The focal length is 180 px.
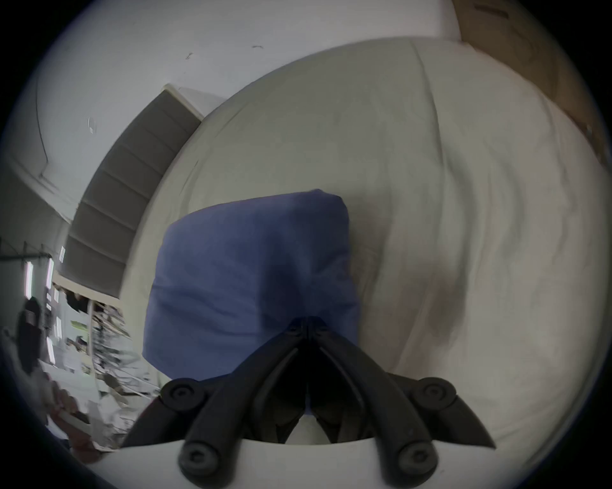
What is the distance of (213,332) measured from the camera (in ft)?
0.406

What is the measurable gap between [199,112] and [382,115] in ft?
4.132

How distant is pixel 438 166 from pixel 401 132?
4.8 cm

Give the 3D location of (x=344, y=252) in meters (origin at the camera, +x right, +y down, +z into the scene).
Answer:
(0.025, 0.005, 0.114)

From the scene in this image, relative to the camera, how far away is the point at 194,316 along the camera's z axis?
13.3 cm

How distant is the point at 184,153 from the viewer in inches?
18.87

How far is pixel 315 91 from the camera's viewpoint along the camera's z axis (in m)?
0.222

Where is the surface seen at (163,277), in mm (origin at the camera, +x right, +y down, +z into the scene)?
(-151, 34, 152)

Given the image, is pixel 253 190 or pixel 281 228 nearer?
pixel 281 228

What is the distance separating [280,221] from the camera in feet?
0.359

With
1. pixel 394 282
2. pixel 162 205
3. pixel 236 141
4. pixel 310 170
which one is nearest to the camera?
pixel 394 282

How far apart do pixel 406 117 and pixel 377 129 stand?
3.5 cm

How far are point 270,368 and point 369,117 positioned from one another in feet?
0.698

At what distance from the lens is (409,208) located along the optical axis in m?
0.103

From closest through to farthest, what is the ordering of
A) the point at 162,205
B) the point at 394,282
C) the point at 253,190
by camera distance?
the point at 394,282 → the point at 253,190 → the point at 162,205

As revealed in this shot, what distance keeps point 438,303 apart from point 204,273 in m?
0.166

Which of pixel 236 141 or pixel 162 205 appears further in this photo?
pixel 162 205

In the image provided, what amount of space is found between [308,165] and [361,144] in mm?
51

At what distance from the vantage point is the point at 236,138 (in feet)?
0.877

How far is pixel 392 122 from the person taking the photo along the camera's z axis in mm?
132

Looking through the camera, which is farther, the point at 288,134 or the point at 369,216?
the point at 288,134

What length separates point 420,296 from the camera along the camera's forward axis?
8.5 centimetres

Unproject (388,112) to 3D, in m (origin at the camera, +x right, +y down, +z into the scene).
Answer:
(0.084, -0.134, 0.139)
